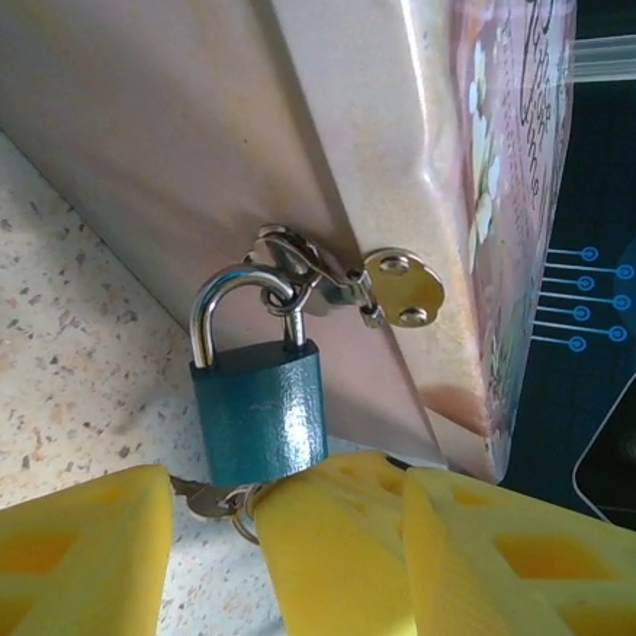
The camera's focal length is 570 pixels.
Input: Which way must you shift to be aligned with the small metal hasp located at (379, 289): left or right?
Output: Measured against the claw, the small metal hasp located at (379, 289) lies right.
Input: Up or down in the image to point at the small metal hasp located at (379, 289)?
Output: In the wrist camera image, pointing straight at the small metal hasp located at (379, 289) requires the gripper to move up.
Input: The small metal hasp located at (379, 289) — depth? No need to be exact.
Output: From where the picture was taken, the small metal hasp located at (379, 289) is about 0.10 m away.
